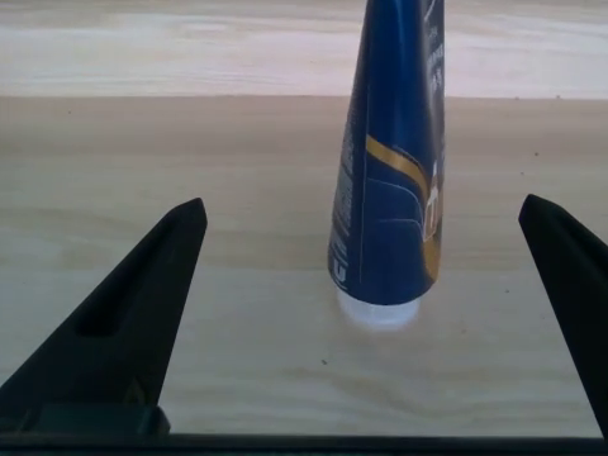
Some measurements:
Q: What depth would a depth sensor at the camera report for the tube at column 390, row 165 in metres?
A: 0.166
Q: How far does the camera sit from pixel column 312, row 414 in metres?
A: 0.205
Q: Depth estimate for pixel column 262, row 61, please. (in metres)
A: 0.498
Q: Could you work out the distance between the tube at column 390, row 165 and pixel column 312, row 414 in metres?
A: 0.129
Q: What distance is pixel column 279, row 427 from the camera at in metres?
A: 0.200
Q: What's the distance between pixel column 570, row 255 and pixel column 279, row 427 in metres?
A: 0.159
